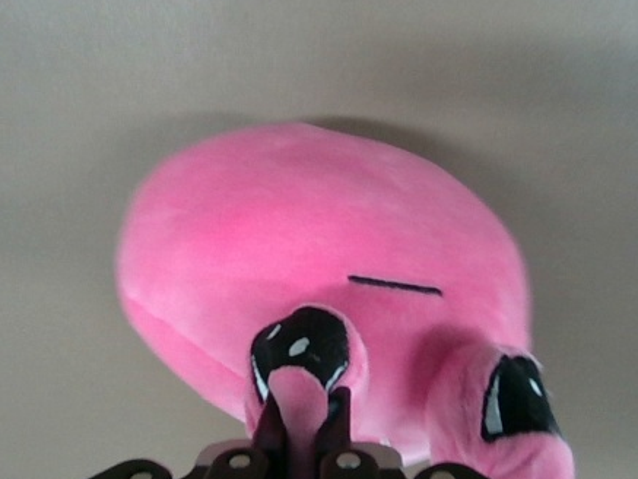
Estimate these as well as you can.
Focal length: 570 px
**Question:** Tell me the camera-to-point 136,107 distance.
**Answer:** 31.5 centimetres

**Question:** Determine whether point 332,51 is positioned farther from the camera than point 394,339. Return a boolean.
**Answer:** True

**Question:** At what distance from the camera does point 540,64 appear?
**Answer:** 29.9 centimetres

